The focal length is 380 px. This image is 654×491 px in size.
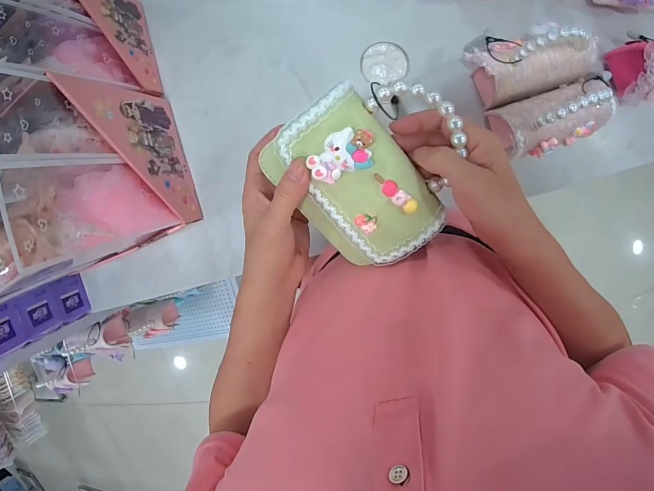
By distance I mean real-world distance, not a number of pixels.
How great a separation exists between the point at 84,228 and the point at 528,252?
0.415m

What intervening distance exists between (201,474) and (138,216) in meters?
0.290

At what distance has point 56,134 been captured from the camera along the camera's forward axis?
296 mm

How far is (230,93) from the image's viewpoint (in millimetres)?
487

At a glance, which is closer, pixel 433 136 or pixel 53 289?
pixel 433 136

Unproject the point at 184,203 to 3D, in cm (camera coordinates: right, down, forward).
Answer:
(-19.3, -5.6, 48.0)

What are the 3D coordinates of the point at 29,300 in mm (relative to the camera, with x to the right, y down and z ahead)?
(-476, 90, 453)

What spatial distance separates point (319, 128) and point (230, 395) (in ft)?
0.934

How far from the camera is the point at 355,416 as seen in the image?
0.209 meters

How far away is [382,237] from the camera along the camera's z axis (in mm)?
314

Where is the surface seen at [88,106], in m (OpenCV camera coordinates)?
(-0.254, -0.144, 0.317)

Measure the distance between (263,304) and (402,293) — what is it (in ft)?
0.414

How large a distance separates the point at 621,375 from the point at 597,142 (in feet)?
1.114

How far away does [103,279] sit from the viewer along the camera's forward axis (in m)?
0.596

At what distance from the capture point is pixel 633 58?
307 millimetres

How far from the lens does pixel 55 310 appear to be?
0.508 meters

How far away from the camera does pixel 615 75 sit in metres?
0.360

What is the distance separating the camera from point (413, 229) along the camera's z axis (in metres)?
0.308

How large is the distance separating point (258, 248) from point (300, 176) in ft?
0.233
